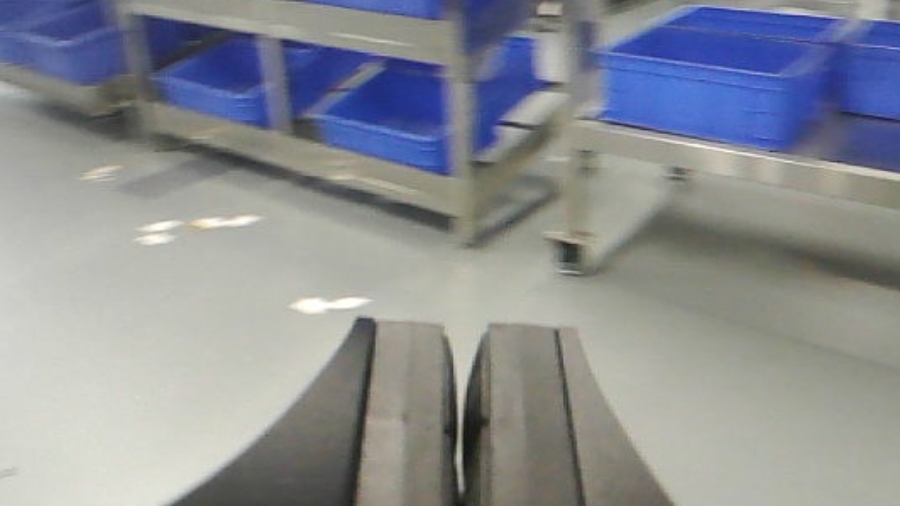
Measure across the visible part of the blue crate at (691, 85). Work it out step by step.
Actual span ≈ 46.9 cm
Edges: (604, 75), (822, 100)
Span in the image = √((822 - 604)² + (100 - 75)²) = 219 px
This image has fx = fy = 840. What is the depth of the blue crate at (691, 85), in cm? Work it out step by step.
Depth = focal length × actual span / span in the image = 840 × 46.9 / 219 = 179.9 cm
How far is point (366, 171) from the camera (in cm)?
219.5
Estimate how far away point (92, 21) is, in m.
2.867
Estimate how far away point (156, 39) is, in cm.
253.6
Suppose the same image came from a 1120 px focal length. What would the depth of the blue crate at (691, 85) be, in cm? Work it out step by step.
Depth = focal length × actual span / span in the image = 1120 × 46.9 / 219 = 239.9 cm
